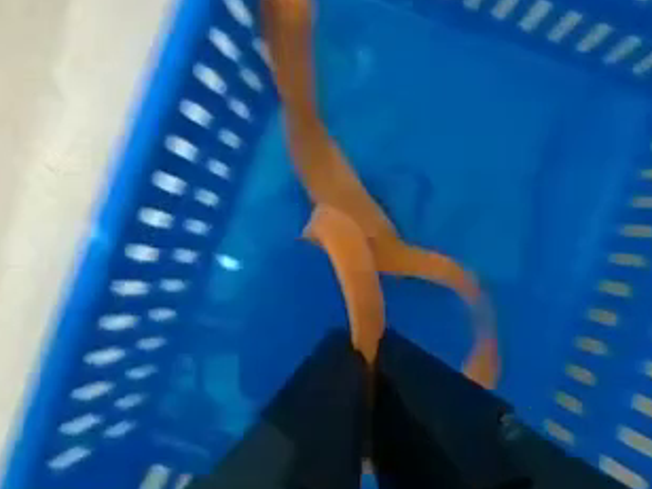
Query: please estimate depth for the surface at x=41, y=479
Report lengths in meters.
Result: 0.113 m.
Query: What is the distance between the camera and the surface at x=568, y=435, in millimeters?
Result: 156 mm.
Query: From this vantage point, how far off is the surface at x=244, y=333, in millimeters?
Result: 167 mm.
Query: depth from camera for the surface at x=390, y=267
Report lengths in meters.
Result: 0.160 m.
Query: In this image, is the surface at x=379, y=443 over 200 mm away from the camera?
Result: Nope.
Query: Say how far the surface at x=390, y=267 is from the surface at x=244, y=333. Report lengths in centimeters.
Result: 3.9 cm.
